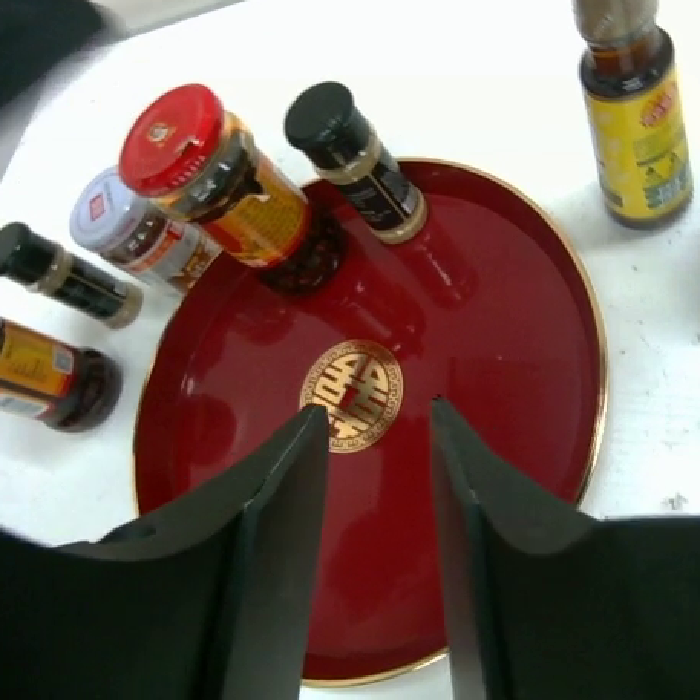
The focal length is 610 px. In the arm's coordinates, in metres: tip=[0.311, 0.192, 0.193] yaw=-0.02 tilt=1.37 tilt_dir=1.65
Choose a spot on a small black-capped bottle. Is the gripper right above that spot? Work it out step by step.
Small black-capped bottle: pixel (328, 129)
Where the gripper would land: (548, 524)
Gap right in the picture: about -0.060 m
Gap up in the picture: about 0.179 m
Picture right, in the arm's axes = (cos(yaw), sin(yaw)) = (cos(-0.02), sin(-0.02)) = (1.000, -0.020)
Picture up, in the arm's axes = (-sin(yaw), cos(yaw)) = (0.020, 1.000)
Move = gap right * picture right + gap up * picture up = -0.060 * (1.000, -0.020) + 0.179 * (0.020, 1.000) = (-0.056, 0.180) m
Target = tip + move = (0.311, 0.192) + (-0.056, 0.180) = (0.255, 0.372) m
Distance to move = sqrt((-0.056)^2 + 0.180^2) = 0.189 m
Lined up (within 0.02 m)? 0.189 >= 0.02, so no
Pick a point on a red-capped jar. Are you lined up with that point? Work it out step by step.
Red-capped jar: pixel (189, 157)
Where the gripper would land: (548, 524)
Gap right in the picture: about -0.119 m
Gap up in the picture: about 0.160 m
Picture right, in the arm's axes = (cos(yaw), sin(yaw)) = (cos(-0.02), sin(-0.02)) = (1.000, -0.020)
Picture up, in the arm's axes = (-sin(yaw), cos(yaw)) = (0.020, 1.000)
Move = gap right * picture right + gap up * picture up = -0.119 * (1.000, -0.020) + 0.160 * (0.020, 1.000) = (-0.116, 0.162) m
Target = tip + move = (0.311, 0.192) + (-0.116, 0.162) = (0.195, 0.354) m
Distance to move = sqrt((-0.116)^2 + 0.162^2) = 0.199 m
Lined up (within 0.02 m)? 0.199 >= 0.02, so no
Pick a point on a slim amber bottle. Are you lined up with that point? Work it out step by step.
Slim amber bottle: pixel (628, 75)
Where the gripper would land: (548, 524)
Gap right in the picture: about 0.077 m
Gap up in the picture: about 0.146 m
Picture right, in the arm's axes = (cos(yaw), sin(yaw)) = (cos(-0.02), sin(-0.02)) = (1.000, -0.020)
Picture up, in the arm's axes = (-sin(yaw), cos(yaw)) = (0.020, 1.000)
Move = gap right * picture right + gap up * picture up = 0.077 * (1.000, -0.020) + 0.146 * (0.020, 1.000) = (0.080, 0.144) m
Target = tip + move = (0.311, 0.192) + (0.080, 0.144) = (0.391, 0.336) m
Distance to move = sqrt(0.080^2 + 0.144^2) = 0.165 m
Lined up (within 0.02 m)? 0.165 >= 0.02, so no
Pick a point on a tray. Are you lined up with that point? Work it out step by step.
Tray: pixel (475, 313)
Where the gripper would land: (548, 524)
Gap right in the picture: about -0.025 m
Gap up in the picture: about 0.118 m
Picture right, in the arm's axes = (cos(yaw), sin(yaw)) = (cos(-0.02), sin(-0.02)) = (1.000, -0.020)
Picture up, in the arm's axes = (-sin(yaw), cos(yaw)) = (0.020, 1.000)
Move = gap right * picture right + gap up * picture up = -0.025 * (1.000, -0.020) + 0.118 * (0.020, 1.000) = (-0.023, 0.118) m
Target = tip + move = (0.311, 0.192) + (-0.023, 0.118) = (0.288, 0.310) m
Distance to move = sqrt((-0.023)^2 + 0.118^2) = 0.120 m
Lined up (within 0.02 m)? 0.120 >= 0.02, so no
